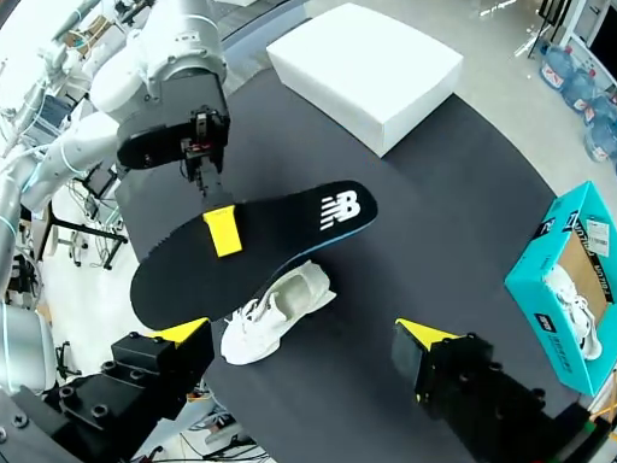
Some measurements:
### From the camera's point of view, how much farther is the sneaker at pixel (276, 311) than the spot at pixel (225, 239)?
8 inches

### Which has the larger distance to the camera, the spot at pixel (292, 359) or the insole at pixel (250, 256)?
the spot at pixel (292, 359)

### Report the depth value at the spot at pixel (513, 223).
17 inches

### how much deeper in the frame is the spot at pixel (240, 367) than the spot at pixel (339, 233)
10 inches

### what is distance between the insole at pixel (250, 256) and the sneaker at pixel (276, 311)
9 inches

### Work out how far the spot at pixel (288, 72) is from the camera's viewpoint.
21 inches

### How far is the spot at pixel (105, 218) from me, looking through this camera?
58 inches

